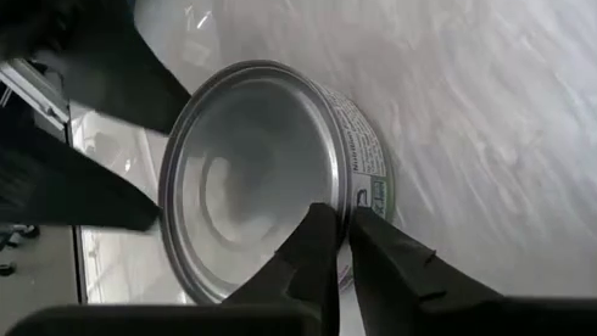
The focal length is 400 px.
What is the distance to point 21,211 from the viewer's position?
11.2cm

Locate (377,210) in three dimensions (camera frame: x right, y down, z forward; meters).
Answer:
(0.022, 0.012, 0.111)

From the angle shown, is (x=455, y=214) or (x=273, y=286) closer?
(x=273, y=286)

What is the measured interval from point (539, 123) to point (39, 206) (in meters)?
0.137

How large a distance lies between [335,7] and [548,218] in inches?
3.80

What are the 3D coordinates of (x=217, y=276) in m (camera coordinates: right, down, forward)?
(-0.026, 0.034, 0.127)

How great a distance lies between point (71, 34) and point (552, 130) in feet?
0.554

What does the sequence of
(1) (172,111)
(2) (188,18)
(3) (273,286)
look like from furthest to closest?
(2) (188,18) → (1) (172,111) → (3) (273,286)

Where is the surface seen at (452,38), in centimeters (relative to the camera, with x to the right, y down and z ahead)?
(4.5, -3.8, 11.4)

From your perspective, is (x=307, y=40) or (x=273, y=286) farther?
(x=307, y=40)

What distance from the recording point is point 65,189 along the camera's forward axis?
0.115 meters

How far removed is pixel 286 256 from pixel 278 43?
0.106 m

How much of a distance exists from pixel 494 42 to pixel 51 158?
12.8 cm

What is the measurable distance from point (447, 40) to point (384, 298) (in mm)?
78

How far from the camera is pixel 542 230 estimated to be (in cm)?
9.4

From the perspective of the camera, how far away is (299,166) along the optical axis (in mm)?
115

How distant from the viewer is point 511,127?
0.334ft

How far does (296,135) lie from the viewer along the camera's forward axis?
11.5cm

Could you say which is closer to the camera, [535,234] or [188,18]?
[535,234]

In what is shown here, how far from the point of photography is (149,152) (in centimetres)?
21.7

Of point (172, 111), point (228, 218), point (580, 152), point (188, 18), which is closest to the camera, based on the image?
point (580, 152)

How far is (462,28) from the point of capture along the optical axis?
0.112 metres

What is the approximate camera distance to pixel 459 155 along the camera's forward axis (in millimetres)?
108
